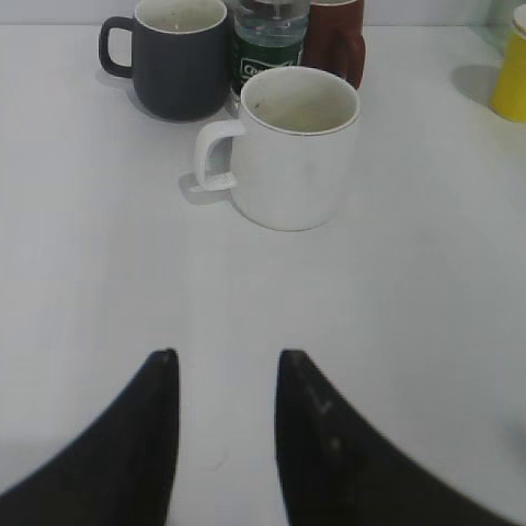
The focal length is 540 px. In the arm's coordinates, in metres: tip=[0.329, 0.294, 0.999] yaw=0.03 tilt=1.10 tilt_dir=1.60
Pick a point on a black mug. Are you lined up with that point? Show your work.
Black mug: pixel (179, 73)
Spot straight below the gripper: below the image
Error right in the image ≈ -0.035 m
Error up in the image ≈ 0.348 m
Image right, in the arm's axes = (cos(yaw), sin(yaw)) = (cos(0.03), sin(0.03)) = (1.000, 0.030)
Image up, in the arm's axes = (-sin(yaw), cos(yaw)) = (-0.030, 1.000)
Move = error right · image right + error up · image up = -0.035 · (1.000, 0.030) + 0.348 · (-0.030, 1.000) = (-0.045, 0.347) m
Goal = tip + move = (0.329, 0.294) + (-0.045, 0.347) = (0.284, 0.641) m
Distance to move = √((-0.045)² + 0.347²) = 0.350 m
Lined up (within 0.02 m)? 0.350 ≥ 0.02, so no
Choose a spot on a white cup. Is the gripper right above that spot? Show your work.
White cup: pixel (284, 148)
Spot straight below the gripper: below the image
Error right in the image ≈ 0.041 m
Error up in the image ≈ 0.226 m
Image right, in the arm's axes = (cos(yaw), sin(yaw)) = (cos(0.03), sin(0.03)) = (1.000, 0.030)
Image up, in the arm's axes = (-sin(yaw), cos(yaw)) = (-0.030, 1.000)
Move = error right · image right + error up · image up = 0.041 · (1.000, 0.030) + 0.226 · (-0.030, 1.000) = (0.034, 0.227) m
Goal = tip + move = (0.329, 0.294) + (0.034, 0.227) = (0.363, 0.521) m
Distance to move = √(0.034² + 0.227²) = 0.230 m
Lined up (within 0.02 m)? 0.230 ≥ 0.02, so no
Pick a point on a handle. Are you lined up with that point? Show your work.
Handle: pixel (118, 22)
Spot straight below the gripper: below the image
Error right in the image ≈ -0.089 m
Error up in the image ≈ 0.403 m
Image right, in the arm's axes = (cos(yaw), sin(yaw)) = (cos(0.03), sin(0.03)) = (1.000, 0.030)
Image up, in the arm's axes = (-sin(yaw), cos(yaw)) = (-0.030, 1.000)
Move = error right · image right + error up · image up = -0.089 · (1.000, 0.030) + 0.403 · (-0.030, 1.000) = (-0.101, 0.400) m
Goal = tip + move = (0.329, 0.294) + (-0.101, 0.400) = (0.228, 0.694) m
Distance to move = √((-0.101)² + 0.400²) = 0.413 m
Lined up (within 0.02 m)? 0.413 ≥ 0.02, so no
